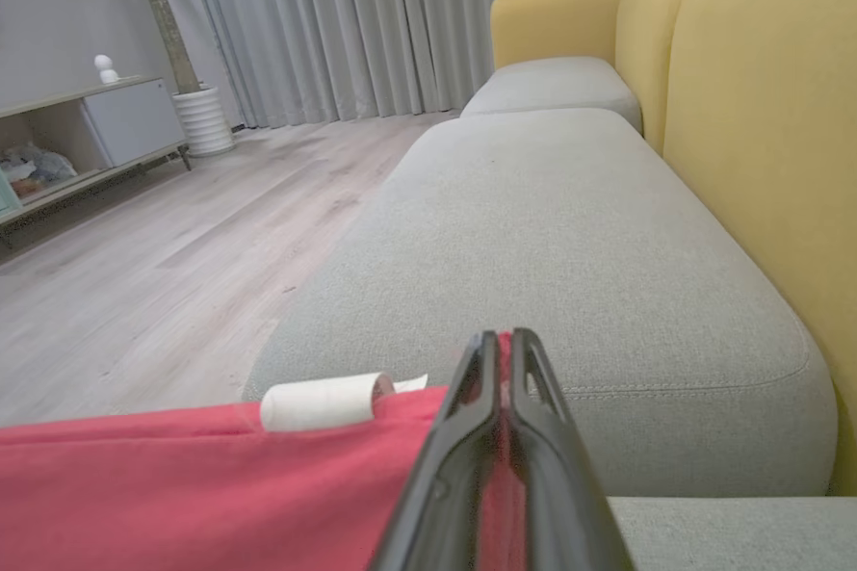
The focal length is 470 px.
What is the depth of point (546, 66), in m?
1.999
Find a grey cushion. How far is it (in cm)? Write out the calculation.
Position in the image: (533, 226)
Endpoints: (348, 233), (821, 359)
Size in pixels = sqrt((821 - 348)**2 + (359 - 233)**2) = 489 px
Actual size ~ 57.5 cm
Distance from the camera = focal length * actual size / size in pixels = 470 * 57.5 / 489 = 55.3 cm
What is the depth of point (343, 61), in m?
3.239
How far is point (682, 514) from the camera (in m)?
0.270
